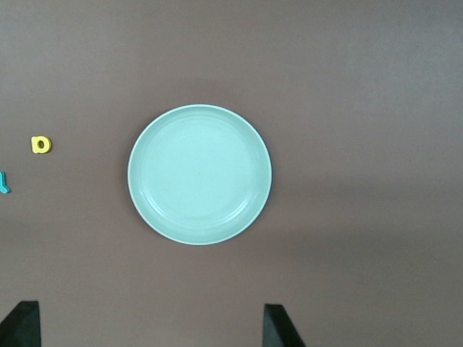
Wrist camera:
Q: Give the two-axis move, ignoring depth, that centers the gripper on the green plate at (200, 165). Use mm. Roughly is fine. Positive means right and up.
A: [+44, +28]
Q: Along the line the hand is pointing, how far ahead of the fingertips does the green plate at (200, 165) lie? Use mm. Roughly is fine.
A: 384
